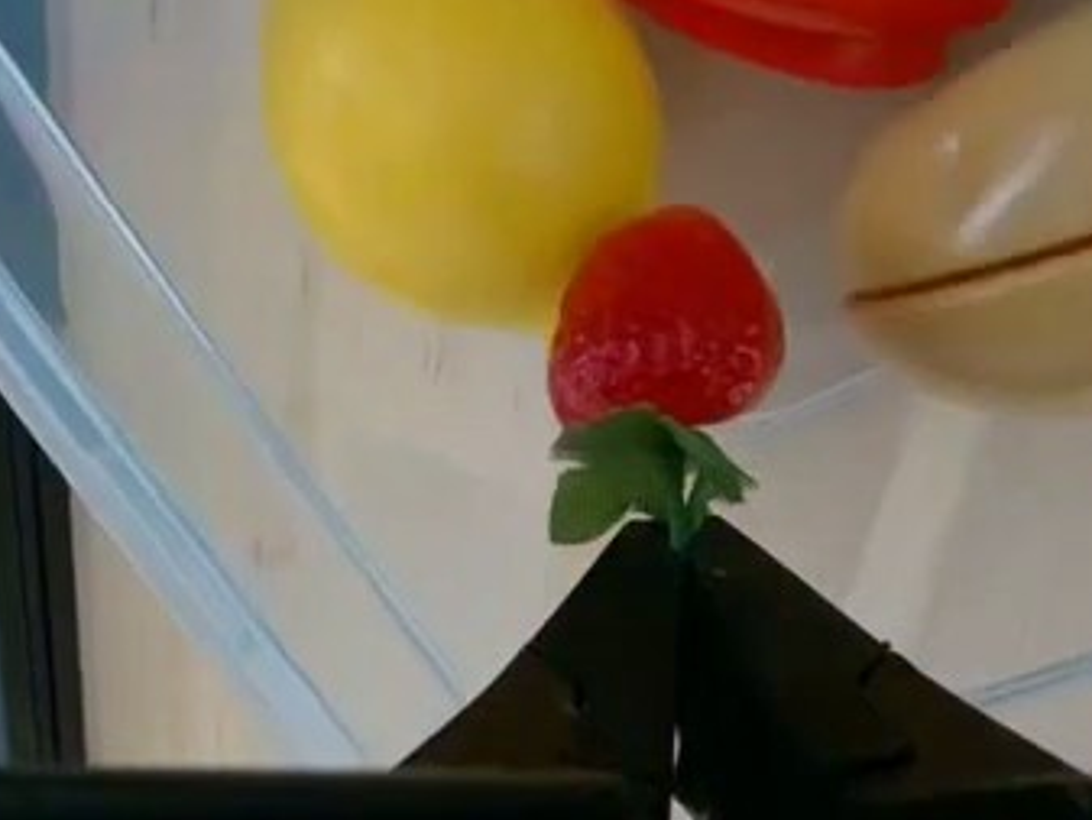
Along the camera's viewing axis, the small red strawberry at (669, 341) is 10.4 cm out.
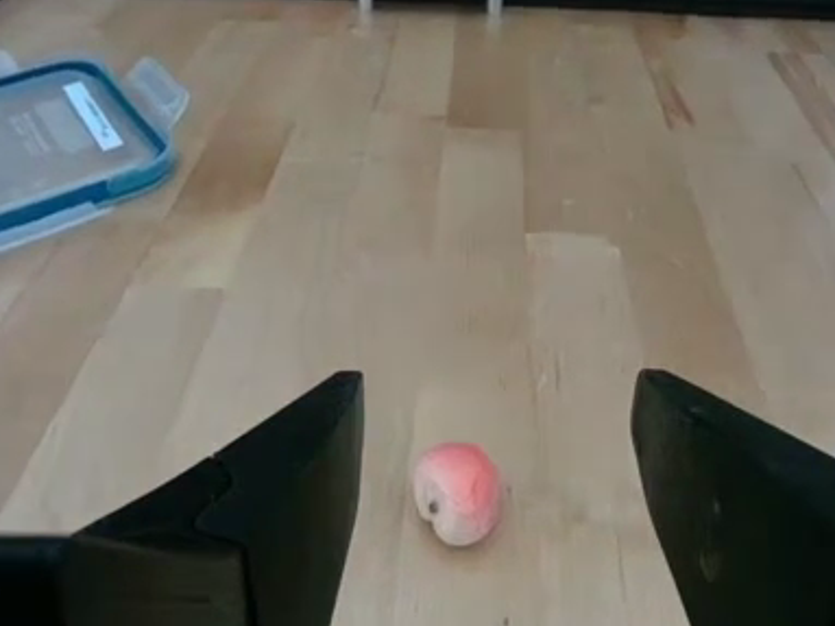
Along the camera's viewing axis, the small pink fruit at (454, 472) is 23.0 cm out.
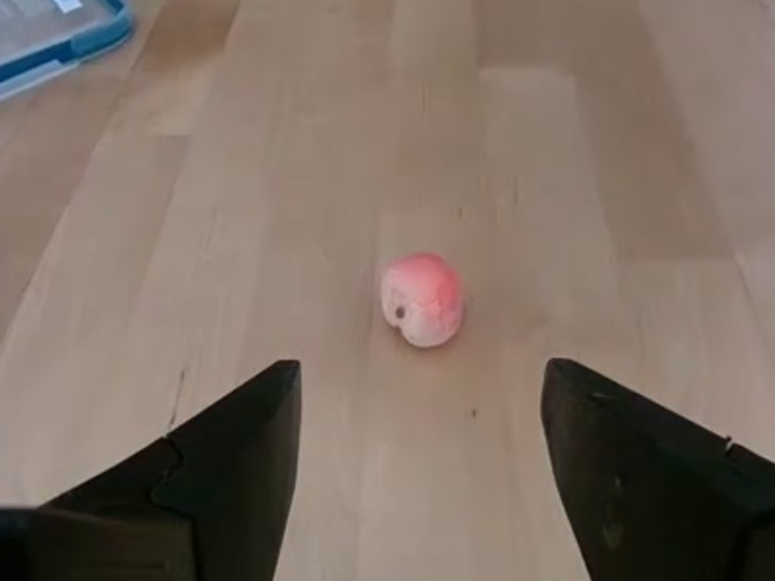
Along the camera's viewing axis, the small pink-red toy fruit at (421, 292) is 21.5 cm out.
